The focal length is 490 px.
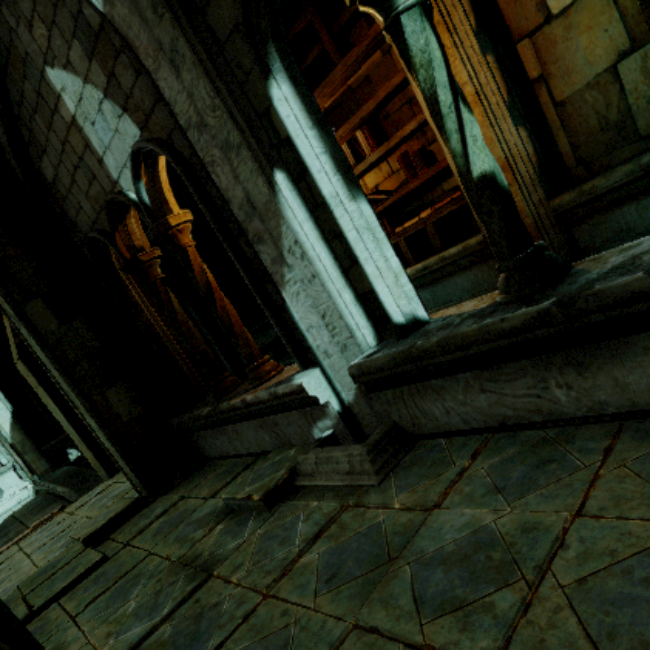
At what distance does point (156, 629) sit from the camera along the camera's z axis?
3100 millimetres

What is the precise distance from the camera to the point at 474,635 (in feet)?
5.64

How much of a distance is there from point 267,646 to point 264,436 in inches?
118

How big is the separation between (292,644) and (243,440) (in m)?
3.56

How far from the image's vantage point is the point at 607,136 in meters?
5.48

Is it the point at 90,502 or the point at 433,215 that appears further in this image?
the point at 90,502

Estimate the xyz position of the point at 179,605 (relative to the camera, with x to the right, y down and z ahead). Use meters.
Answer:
(-1.00, 1.95, 3.22)

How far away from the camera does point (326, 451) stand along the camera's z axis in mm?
3912

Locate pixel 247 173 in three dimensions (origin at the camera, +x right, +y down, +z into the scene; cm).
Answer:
(-55, -105, 374)

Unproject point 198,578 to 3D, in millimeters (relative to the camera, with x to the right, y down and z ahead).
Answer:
(-925, 1863, 3433)

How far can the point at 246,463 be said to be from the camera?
5.56 meters

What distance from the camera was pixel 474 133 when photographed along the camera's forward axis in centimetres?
268

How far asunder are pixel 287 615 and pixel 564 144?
5.65 meters

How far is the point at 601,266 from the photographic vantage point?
2503 mm

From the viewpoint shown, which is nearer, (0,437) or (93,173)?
(93,173)

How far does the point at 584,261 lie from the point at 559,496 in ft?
4.30

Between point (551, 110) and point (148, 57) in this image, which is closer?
point (148, 57)

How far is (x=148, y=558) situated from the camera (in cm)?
454

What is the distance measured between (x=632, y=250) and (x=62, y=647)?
478cm

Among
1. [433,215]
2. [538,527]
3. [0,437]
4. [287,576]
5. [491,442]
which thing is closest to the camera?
[538,527]

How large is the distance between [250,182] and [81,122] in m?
2.49

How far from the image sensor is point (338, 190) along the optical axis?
3.36 metres

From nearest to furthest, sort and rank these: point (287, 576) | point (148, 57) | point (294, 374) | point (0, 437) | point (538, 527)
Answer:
point (538, 527) < point (287, 576) < point (148, 57) < point (294, 374) < point (0, 437)
